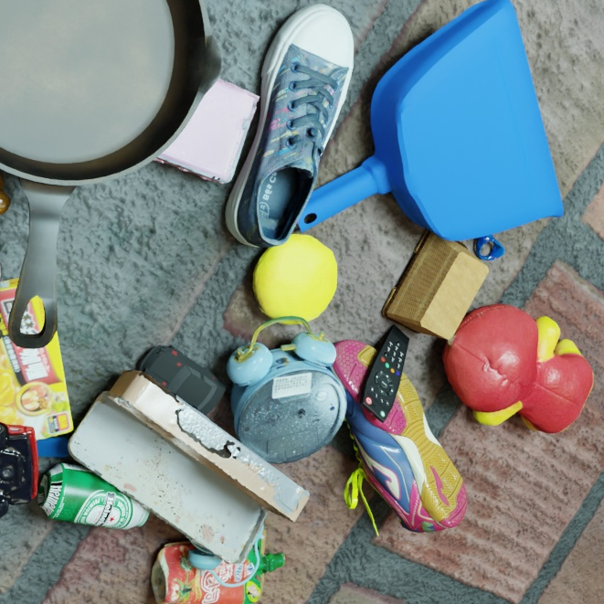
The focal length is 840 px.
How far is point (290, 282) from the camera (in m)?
0.822
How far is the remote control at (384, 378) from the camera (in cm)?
89.2
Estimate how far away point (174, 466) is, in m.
0.751
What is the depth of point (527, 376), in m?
0.923
